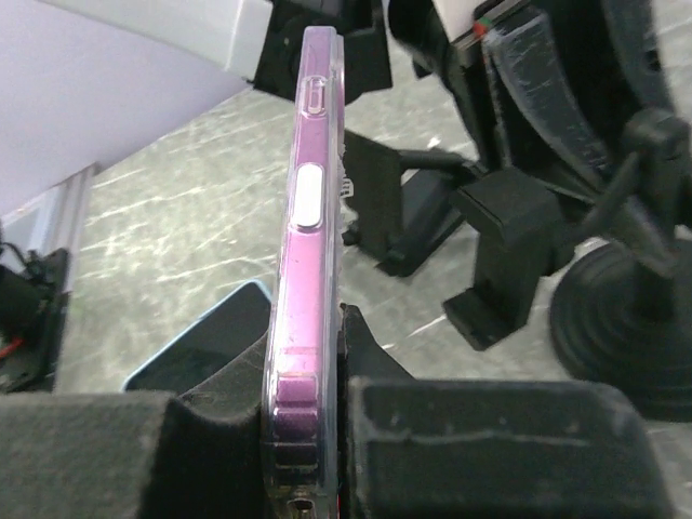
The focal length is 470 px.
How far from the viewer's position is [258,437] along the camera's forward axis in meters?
0.067

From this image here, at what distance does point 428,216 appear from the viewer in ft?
1.254

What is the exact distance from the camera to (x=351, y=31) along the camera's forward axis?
0.821ft

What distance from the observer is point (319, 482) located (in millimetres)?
73

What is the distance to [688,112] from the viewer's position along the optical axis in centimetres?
35.8

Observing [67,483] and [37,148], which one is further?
[37,148]

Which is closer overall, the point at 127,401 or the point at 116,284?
the point at 127,401

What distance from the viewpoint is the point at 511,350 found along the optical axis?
0.299 meters

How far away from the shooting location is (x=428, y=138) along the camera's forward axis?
1.507 ft

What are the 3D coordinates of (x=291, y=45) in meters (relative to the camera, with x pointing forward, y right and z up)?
(0.257, -0.030, 0.118)

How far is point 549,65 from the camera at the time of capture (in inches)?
7.08

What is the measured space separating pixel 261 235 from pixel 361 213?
0.140 metres

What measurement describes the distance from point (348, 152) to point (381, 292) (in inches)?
4.31

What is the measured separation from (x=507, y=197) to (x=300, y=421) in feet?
0.398

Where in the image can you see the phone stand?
(667, 315)

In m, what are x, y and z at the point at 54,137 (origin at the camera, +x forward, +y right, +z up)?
(0.686, -0.431, 0.180)

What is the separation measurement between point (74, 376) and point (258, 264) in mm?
209
